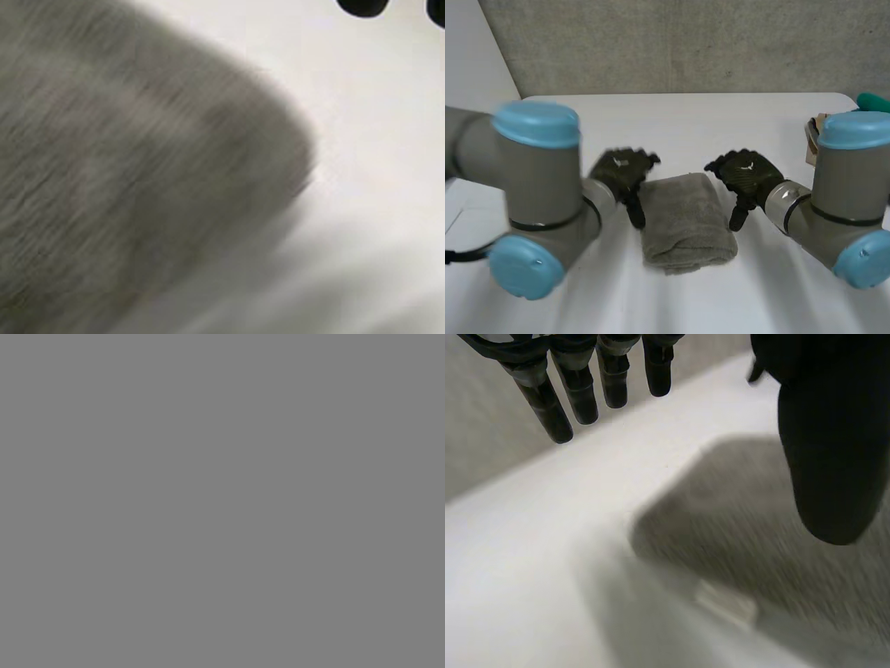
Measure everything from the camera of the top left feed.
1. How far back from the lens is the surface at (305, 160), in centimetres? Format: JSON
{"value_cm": 32.8}
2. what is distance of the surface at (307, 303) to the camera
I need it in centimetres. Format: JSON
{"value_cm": 24.0}
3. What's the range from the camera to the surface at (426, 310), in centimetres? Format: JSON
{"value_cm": 26.1}
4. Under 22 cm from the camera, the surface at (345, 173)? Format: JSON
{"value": false}
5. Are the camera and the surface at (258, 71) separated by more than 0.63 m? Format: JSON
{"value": false}
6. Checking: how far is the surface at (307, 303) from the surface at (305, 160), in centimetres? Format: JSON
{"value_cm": 10.3}
